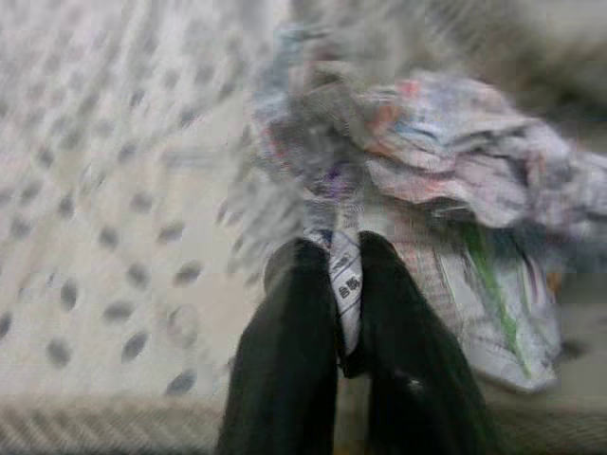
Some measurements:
| viewer distance to the spot at pixel (144, 191) | 13 cm |
| the spot at pixel (251, 174) depth | 13 cm |
| nearest to cam (the spot at pixel (562, 90)|the crumpled paper at (446, 190)) | the crumpled paper at (446, 190) |
| lens-to-spot at pixel (30, 173) distance | 14 cm |
| camera-to-spot at pixel (136, 421) distance | 10 cm |
| the spot at pixel (537, 354) vs the spot at pixel (137, 270) nearer | the spot at pixel (537, 354) |
| the spot at pixel (136, 421) distance from the crumpled paper at (446, 190) | 10 cm |
